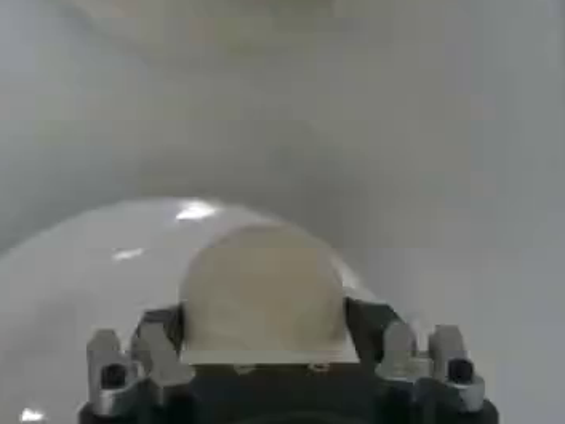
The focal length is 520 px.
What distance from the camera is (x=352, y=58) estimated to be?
371 mm

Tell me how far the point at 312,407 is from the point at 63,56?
10.94 inches

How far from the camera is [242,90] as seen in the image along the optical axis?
0.34 metres

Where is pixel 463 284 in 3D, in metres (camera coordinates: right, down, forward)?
(0.126, 0.050, 0.378)

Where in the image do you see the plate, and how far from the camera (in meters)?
(32, 354), 0.288 meters

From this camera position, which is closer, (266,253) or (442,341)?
(442,341)

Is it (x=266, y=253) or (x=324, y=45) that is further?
(x=324, y=45)

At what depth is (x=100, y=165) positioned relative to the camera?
31.4 centimetres

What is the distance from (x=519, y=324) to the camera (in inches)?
15.27

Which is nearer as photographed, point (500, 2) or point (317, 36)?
point (317, 36)

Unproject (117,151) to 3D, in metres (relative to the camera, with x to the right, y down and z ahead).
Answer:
(-0.103, -0.038, 0.318)

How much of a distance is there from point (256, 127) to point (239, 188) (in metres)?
0.04

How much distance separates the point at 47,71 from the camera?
310 mm

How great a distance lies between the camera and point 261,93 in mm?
349

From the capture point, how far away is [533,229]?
0.40 m

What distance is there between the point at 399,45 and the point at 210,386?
1.051ft

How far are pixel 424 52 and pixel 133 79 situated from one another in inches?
8.35

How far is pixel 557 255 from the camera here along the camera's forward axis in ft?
1.32
